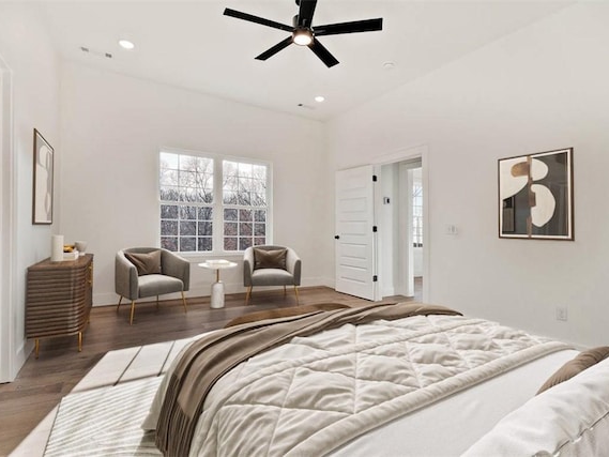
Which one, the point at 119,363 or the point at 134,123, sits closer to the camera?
the point at 119,363

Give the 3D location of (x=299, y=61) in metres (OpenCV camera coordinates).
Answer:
(-0.07, -1.98, 3.89)

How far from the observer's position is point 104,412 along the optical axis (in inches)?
71.0

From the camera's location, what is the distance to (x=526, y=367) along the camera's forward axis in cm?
113

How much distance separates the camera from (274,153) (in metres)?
5.57

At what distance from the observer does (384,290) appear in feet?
16.8

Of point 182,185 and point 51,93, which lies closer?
point 51,93

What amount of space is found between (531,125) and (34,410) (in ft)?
14.6

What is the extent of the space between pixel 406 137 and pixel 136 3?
3367 mm

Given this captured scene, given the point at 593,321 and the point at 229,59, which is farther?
the point at 229,59

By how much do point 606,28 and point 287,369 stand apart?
370cm

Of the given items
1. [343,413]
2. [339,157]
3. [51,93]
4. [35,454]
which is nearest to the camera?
[343,413]

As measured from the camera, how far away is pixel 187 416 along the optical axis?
3.41 ft

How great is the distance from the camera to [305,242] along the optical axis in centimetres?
585

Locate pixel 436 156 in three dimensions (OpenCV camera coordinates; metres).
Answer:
(1.60, -0.88, 4.07)

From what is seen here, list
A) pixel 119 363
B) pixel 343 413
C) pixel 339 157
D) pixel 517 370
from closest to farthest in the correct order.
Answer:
1. pixel 343 413
2. pixel 517 370
3. pixel 119 363
4. pixel 339 157

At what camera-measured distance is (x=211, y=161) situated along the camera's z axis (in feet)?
16.6

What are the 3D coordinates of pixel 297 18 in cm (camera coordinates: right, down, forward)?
(-7, -172, 270)

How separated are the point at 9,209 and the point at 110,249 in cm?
215

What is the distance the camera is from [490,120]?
3517 millimetres

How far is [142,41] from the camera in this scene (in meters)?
3.50

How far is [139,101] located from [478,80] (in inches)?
167

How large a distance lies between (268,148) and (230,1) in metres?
2.68
